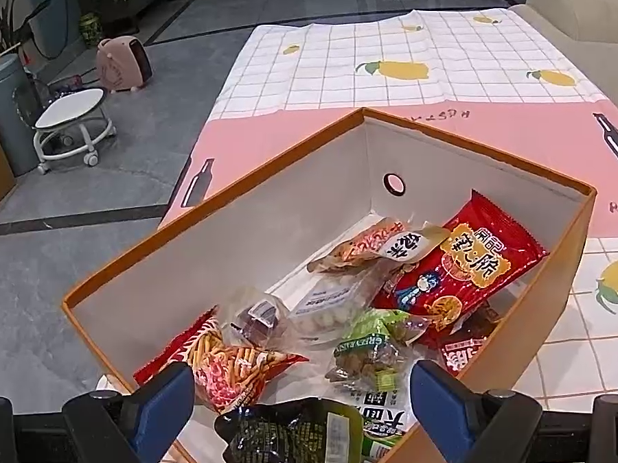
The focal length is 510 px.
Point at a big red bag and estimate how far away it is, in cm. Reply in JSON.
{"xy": [488, 250], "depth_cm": 34.8}
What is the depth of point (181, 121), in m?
1.687
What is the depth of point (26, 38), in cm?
220.8
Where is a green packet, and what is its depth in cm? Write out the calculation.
Position in the image: (301, 448)
Edge pixels: (227, 445), (361, 457)
Apparent size = sqrt((361 - 227)^2 + (457 - 445)^2) = 135 px
True size: about 7.9 cm
Depth = focal length * true size / apparent size = 510 * 7.9 / 135 = 29.8 cm
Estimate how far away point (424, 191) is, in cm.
43.1
